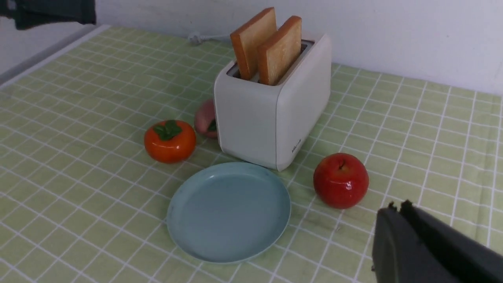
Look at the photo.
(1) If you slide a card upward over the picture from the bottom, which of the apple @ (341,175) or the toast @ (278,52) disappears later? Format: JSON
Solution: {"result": "the toast"}
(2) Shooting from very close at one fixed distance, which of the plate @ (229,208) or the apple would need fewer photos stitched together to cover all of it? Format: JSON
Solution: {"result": "the apple"}
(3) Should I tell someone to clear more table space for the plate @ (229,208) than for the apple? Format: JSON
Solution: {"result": "yes"}
